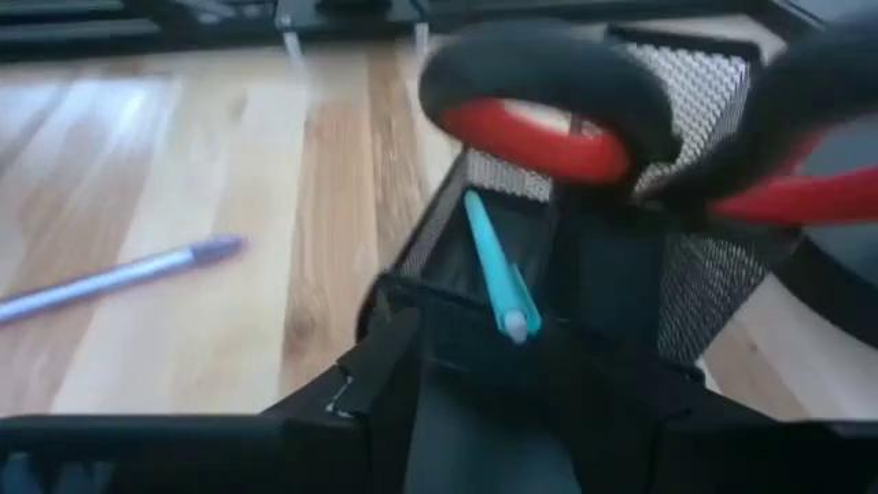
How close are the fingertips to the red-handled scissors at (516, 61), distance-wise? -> 2.6 inches.
